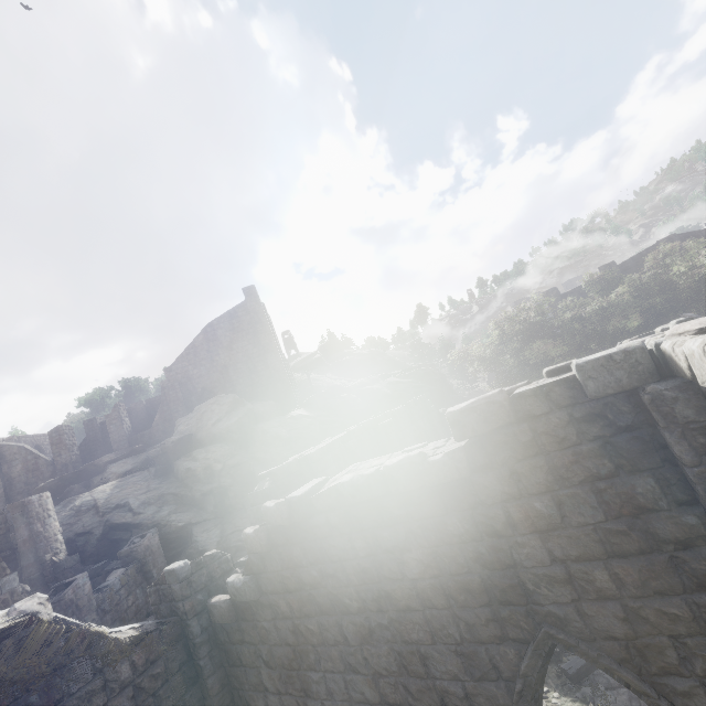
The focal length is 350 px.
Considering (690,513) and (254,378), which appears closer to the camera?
(690,513)

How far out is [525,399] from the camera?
414 cm

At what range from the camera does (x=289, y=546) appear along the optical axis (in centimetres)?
604

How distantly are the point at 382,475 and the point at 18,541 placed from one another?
22.3 metres

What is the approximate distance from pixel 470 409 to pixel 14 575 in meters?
16.2

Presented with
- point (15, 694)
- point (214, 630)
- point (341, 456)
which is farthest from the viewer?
point (341, 456)

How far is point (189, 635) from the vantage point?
275 inches

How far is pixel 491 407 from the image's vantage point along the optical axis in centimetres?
424

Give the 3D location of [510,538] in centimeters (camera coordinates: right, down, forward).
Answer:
(194, 229, 435)

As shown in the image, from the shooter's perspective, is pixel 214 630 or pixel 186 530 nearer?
pixel 214 630

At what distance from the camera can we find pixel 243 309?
34.3 meters

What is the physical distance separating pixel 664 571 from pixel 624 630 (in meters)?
0.82

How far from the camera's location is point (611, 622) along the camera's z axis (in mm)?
3896

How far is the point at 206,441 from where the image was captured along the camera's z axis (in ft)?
84.9

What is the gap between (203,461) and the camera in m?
22.8

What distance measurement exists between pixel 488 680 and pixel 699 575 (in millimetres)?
2812

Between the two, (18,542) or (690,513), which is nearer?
(690,513)

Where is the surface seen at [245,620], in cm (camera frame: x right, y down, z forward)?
(-204, 509, 671)

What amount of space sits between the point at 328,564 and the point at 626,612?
3.88 meters

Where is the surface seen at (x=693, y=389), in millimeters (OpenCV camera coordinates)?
(3024, 328, 3137)

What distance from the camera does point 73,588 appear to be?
1327 cm

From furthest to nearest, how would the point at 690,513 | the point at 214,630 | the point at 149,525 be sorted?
the point at 149,525 → the point at 214,630 → the point at 690,513

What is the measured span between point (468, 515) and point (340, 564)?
7.59 ft
